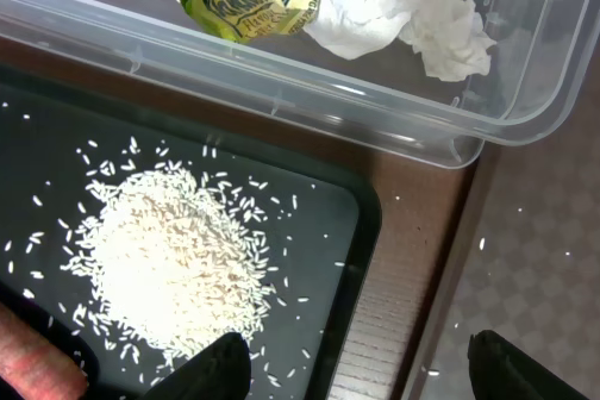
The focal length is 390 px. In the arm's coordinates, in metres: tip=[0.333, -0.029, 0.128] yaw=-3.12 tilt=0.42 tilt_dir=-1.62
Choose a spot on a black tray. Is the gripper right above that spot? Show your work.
Black tray: at (29, 164)
Where the gripper would land: (347, 264)
Offset right in the image ≈ -0.189 m
Offset up in the image ≈ 0.057 m
Image right, in the arm's axes = (cos(yaw), sin(yaw)) = (cos(-3.12), sin(-3.12)) = (-1.000, -0.022)
Image up, in the arm's axes = (-sin(yaw), cos(yaw)) = (0.022, -1.000)
Move = offset right · image right + offset up · image up = -0.189 · (-1.000, -0.022) + 0.057 · (0.022, -1.000) = (0.190, -0.053) m
Goal = tip + move = (0.333, -0.029) + (0.190, -0.053) = (0.523, -0.082) m
Distance to move = √(0.190² + (-0.053)²) = 0.197 m
Lined up (within 0.02 m)? 0.197 ≥ 0.02, so no
